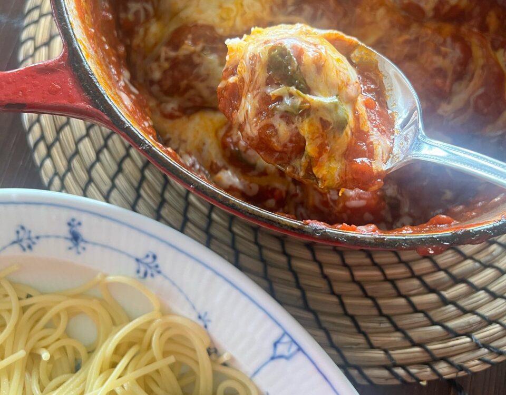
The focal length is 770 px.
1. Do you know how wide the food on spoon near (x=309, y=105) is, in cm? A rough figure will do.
Roughly 5 cm.
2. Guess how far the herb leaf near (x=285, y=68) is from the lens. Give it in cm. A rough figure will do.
Roughly 27 cm.
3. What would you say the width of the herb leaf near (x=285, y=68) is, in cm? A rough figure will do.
Roughly 1 cm.
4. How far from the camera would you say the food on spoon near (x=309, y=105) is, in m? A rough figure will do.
Roughly 0.27 m.
